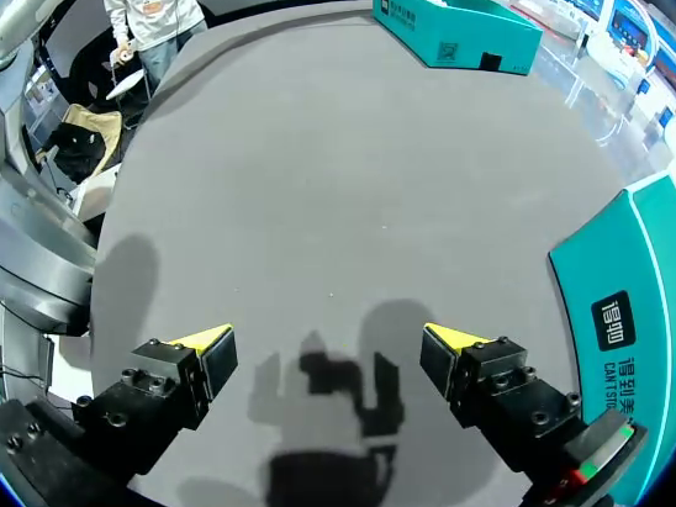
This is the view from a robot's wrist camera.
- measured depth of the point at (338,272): 10 inches
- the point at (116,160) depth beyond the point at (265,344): 32 inches
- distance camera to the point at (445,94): 14 inches
